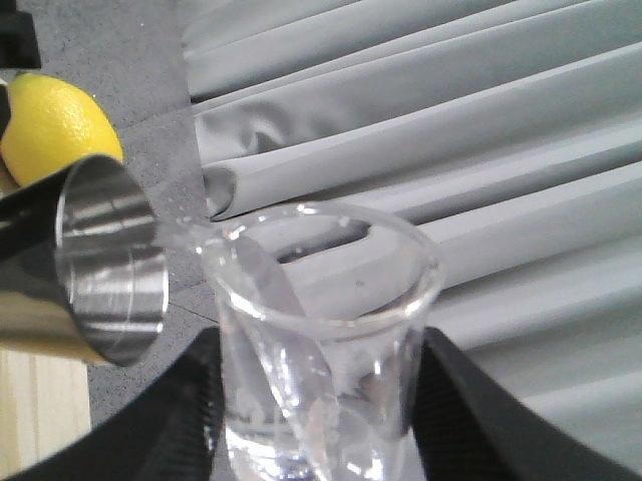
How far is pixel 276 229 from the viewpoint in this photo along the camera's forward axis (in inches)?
4.87

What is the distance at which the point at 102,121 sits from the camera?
0.310m

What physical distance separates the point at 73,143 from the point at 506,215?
48.4 centimetres

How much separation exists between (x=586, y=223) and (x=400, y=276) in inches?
20.53

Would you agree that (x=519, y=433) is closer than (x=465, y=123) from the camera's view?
Yes

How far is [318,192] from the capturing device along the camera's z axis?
0.713m

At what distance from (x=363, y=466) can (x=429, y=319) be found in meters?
0.521

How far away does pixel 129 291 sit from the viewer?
0.133m

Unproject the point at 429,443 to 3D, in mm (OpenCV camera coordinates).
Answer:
(22, 44, 102)

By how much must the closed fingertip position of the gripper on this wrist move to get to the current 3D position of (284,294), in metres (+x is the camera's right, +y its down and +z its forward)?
(-0.012, -0.014, 0.020)

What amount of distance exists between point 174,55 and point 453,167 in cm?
46.2

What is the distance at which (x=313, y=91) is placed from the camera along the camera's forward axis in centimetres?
73.5

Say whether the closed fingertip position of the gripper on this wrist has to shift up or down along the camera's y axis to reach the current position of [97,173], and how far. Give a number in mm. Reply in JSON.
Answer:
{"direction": "up", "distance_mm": 45}

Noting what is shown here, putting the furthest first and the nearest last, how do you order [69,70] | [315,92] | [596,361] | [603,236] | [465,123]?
[315,92] → [465,123] → [603,236] → [596,361] → [69,70]

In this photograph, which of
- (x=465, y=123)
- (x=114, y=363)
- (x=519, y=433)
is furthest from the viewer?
(x=465, y=123)

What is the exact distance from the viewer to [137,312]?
133 millimetres

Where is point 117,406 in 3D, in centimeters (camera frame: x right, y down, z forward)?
(-16.0, 13.6, 38.3)

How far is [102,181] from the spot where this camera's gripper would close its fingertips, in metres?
0.070

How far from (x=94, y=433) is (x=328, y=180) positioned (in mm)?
639

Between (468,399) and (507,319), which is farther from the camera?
(507,319)

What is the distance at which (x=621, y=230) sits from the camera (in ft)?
2.000

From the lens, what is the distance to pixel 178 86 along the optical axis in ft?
2.444

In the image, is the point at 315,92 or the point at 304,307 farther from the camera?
the point at 315,92

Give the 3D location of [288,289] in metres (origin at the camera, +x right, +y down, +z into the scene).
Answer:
(-0.011, 0.017, 0.141)

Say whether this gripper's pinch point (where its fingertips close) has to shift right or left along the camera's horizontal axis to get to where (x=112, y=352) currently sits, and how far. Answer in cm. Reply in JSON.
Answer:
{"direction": "left", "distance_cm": 5.3}

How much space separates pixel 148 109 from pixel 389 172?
13.06 inches

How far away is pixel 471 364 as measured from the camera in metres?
0.096
